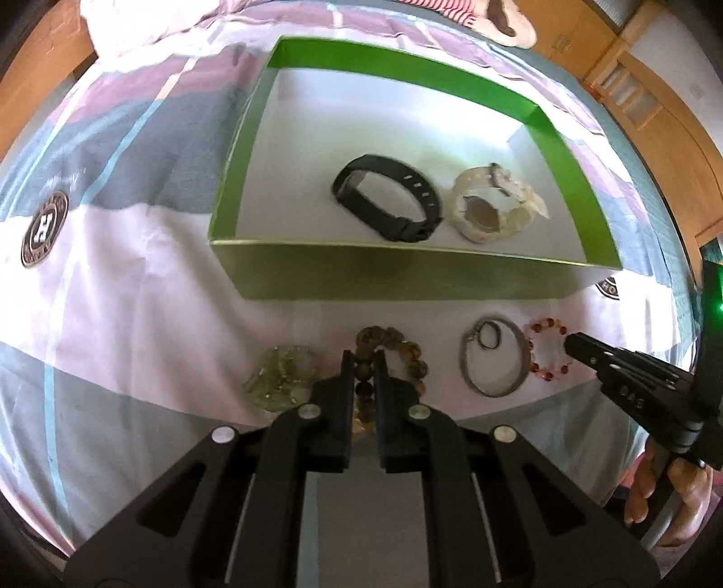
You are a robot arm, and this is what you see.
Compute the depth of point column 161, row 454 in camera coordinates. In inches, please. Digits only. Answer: 4.3
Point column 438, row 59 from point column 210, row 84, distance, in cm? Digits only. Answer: 36.1
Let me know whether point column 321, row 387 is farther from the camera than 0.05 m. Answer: Yep
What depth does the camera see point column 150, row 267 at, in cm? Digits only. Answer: 14.4
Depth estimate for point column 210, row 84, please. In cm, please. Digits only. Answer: 21.0
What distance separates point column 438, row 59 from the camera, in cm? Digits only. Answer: 33.9
